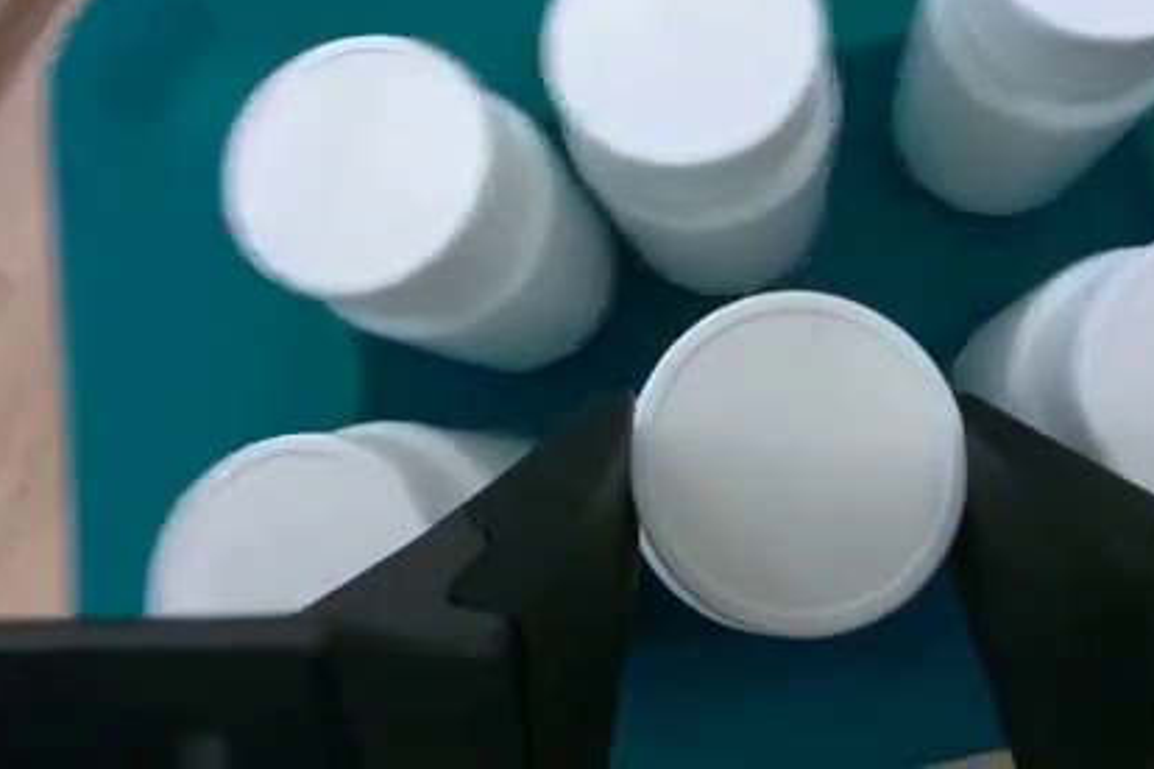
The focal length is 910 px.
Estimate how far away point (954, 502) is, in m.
0.09
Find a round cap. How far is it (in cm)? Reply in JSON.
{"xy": [795, 447], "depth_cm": 9.3}
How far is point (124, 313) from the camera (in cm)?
12.6
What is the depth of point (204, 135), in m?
0.14
